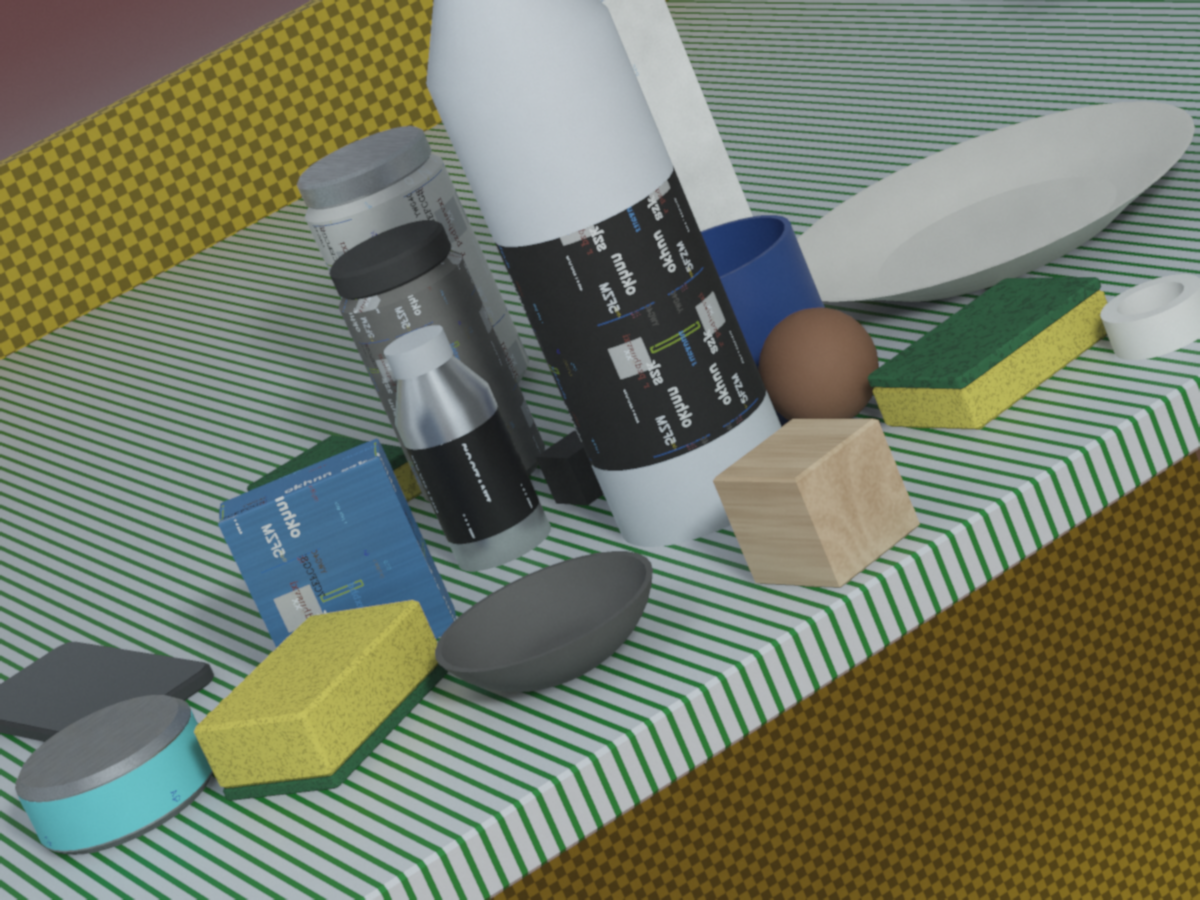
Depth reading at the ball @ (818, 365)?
1.67 m.

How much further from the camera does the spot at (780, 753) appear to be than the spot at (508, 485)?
1.10 m.

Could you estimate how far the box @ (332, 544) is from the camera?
1.63 m.

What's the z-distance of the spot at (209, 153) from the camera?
2.53 m.

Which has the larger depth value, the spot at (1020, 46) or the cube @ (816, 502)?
The spot at (1020, 46).

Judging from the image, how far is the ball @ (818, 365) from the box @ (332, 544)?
0.24 m.

